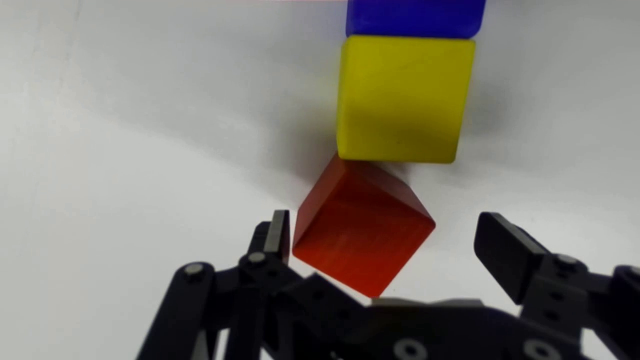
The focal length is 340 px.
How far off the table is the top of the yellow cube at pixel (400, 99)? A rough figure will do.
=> Its top is 2 inches up.
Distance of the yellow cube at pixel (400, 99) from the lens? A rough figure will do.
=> That's 5 inches.
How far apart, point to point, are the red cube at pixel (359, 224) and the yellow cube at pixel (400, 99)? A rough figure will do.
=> I get 2 inches.
